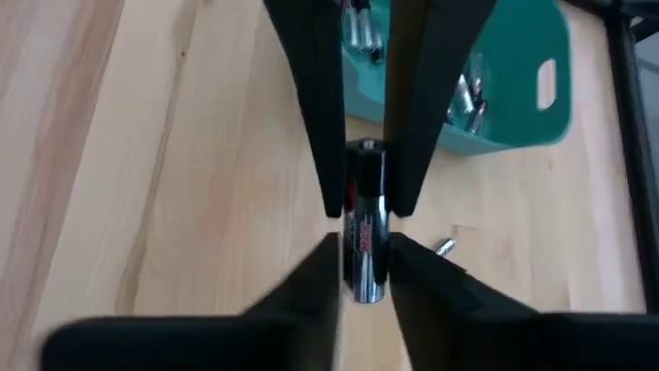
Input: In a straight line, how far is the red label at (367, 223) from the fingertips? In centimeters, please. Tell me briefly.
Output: roughly 2.0 centimetres
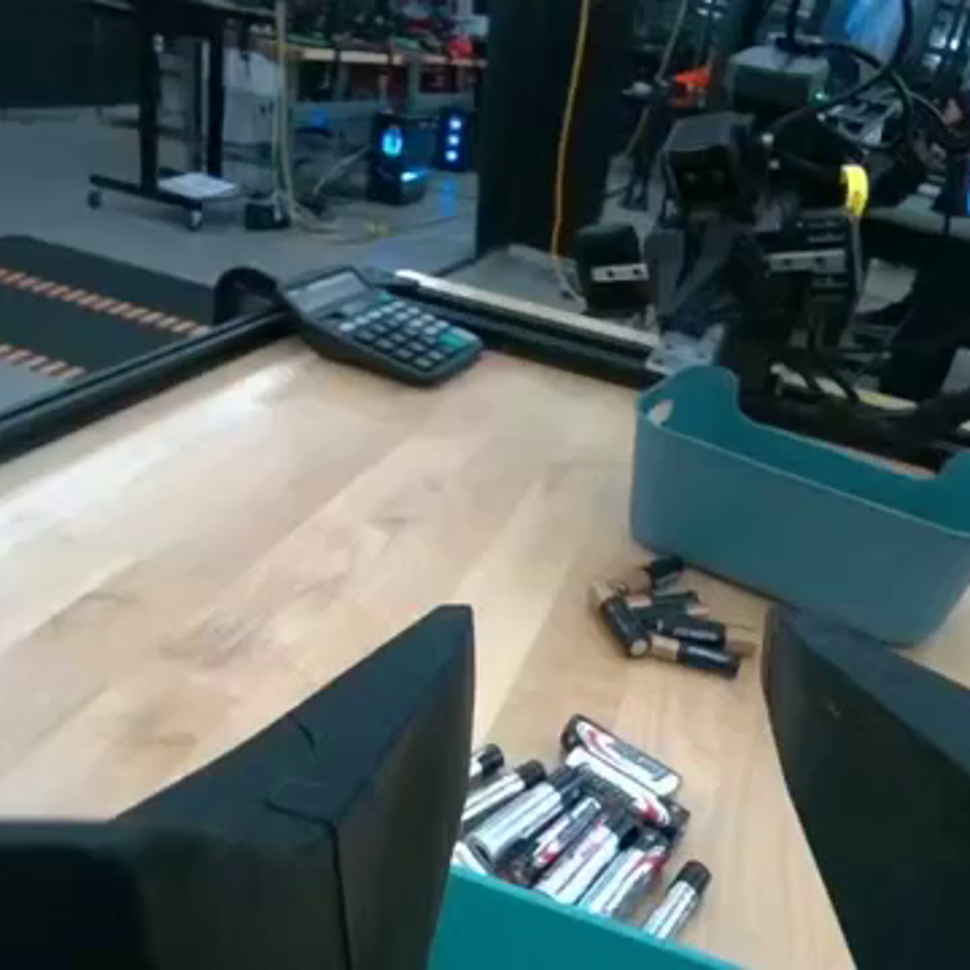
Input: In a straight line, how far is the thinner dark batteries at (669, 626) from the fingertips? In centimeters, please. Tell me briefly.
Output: roughly 32.0 centimetres
